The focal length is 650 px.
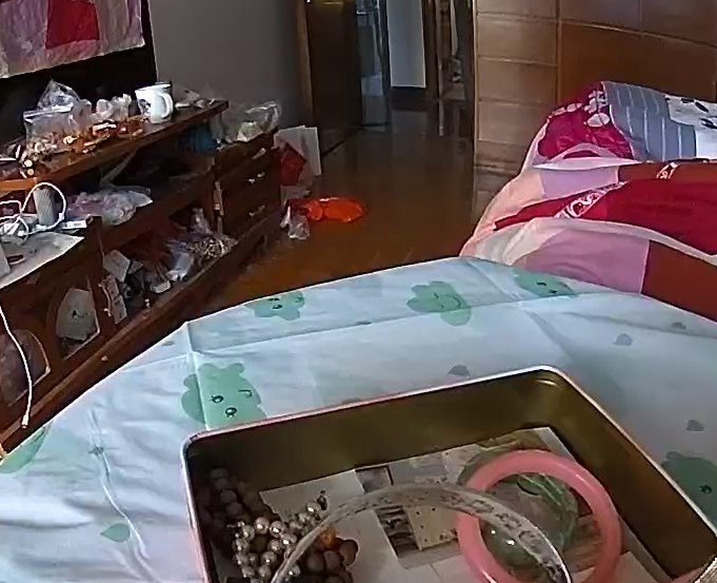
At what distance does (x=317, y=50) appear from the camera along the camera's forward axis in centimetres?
329.8

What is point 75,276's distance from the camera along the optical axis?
1308 mm

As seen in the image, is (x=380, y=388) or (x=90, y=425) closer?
(x=90, y=425)

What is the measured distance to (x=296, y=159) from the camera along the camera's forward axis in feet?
9.275

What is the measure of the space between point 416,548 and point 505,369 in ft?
0.539

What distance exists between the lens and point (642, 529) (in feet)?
0.891

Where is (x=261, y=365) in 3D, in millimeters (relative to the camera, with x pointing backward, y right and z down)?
(-401, -60, 46)

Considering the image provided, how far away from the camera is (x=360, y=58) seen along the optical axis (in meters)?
4.050

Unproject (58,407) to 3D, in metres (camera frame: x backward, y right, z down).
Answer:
(-1.255, -0.635, 0.231)

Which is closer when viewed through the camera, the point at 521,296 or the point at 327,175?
the point at 521,296

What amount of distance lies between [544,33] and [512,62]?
8.99 inches

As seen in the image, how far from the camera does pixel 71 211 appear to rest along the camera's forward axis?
4.540 ft

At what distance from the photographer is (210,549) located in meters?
0.237

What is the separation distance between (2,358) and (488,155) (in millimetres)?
2624

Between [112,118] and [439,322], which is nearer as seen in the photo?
[439,322]

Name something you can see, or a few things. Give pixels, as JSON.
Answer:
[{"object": "thin silver metal bangle", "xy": [465, 546]}]

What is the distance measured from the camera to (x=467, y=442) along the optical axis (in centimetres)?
33.9

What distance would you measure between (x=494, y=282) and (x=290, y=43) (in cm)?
289.3
